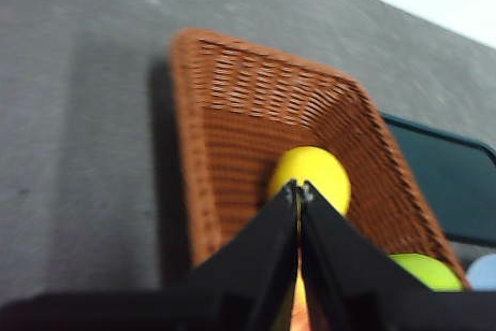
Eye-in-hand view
Q1. By how much, and which way, is the basket near column 229, row 123 off to the side of the gripper? I need it in centimeters. Round it. Count right as positive.
A1. -6

Q2. Let me know the depth of the basket near column 229, row 123. I need it in centimeters. Round it.
A2. 41

